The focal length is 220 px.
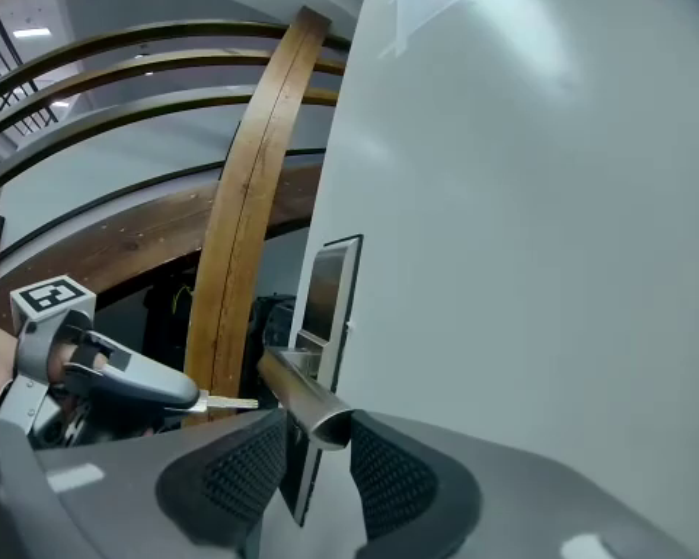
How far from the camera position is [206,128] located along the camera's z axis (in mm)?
1639

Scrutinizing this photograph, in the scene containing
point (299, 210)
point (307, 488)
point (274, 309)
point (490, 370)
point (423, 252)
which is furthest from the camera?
point (274, 309)

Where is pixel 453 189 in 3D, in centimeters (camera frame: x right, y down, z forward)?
(6.8, -5.9, 13.6)

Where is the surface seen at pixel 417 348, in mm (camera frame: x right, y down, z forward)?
(43, 42, 132)

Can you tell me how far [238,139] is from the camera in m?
0.53

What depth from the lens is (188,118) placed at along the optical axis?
1.51 m

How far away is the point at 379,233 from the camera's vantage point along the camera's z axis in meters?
0.19

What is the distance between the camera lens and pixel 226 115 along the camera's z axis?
1.74 m

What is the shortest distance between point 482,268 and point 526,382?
60mm

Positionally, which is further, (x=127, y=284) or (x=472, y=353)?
(x=127, y=284)

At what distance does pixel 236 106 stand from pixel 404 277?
264.3 centimetres

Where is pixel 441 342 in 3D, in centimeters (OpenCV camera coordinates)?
(5.3, 3.5, 11.9)

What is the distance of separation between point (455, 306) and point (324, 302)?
0.421 ft

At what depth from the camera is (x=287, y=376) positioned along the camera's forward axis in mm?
127

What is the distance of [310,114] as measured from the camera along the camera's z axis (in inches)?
83.12

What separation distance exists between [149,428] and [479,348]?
0.24 metres

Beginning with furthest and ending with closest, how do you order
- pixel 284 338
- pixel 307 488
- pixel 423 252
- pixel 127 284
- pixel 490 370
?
pixel 284 338, pixel 127 284, pixel 307 488, pixel 423 252, pixel 490 370

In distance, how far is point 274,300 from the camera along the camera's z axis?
48.55 inches

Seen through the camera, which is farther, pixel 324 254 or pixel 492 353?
pixel 324 254

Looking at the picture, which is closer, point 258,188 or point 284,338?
point 258,188

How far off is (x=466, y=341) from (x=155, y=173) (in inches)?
91.37

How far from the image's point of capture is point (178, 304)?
87.3 centimetres

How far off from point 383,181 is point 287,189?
685 mm
